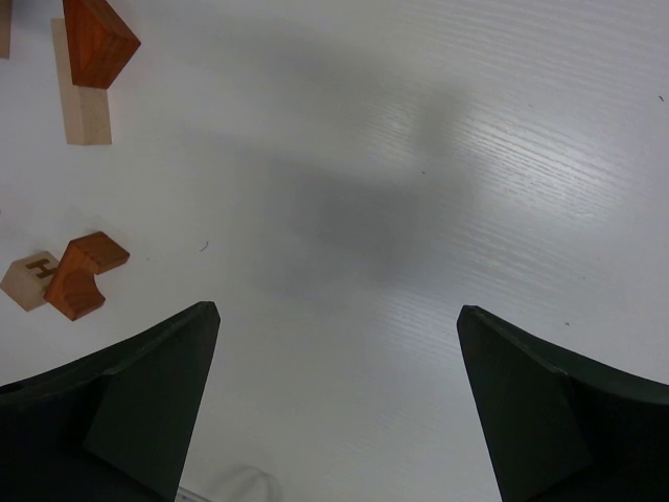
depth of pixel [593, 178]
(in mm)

About 234 millimetres from the camera.

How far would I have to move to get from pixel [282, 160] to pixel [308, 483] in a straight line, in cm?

Best guess: 26.4 centimetres.

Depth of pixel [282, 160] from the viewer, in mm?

That's 269 millimetres.

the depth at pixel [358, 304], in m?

Somewhere near 0.287 metres.

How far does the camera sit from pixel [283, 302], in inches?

That's 11.8 inches.

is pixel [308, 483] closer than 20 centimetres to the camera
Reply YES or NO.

NO

